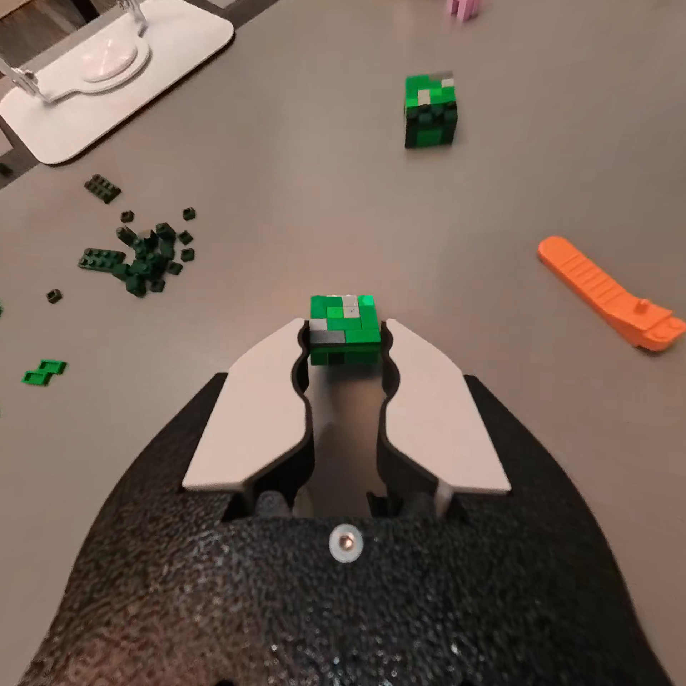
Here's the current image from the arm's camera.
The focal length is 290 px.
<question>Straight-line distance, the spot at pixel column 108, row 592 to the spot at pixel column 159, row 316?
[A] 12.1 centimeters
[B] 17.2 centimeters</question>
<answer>[B]</answer>
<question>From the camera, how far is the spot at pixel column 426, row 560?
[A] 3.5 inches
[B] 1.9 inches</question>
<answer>[B]</answer>
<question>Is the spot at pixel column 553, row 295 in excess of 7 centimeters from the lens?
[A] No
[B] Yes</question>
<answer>[B]</answer>
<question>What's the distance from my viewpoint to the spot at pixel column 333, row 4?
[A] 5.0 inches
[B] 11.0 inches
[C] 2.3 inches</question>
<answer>[B]</answer>
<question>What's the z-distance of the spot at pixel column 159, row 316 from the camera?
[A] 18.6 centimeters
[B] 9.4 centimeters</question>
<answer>[A]</answer>
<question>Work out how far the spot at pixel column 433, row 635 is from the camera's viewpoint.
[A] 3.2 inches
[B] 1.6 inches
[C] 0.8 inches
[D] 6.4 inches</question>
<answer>[B]</answer>
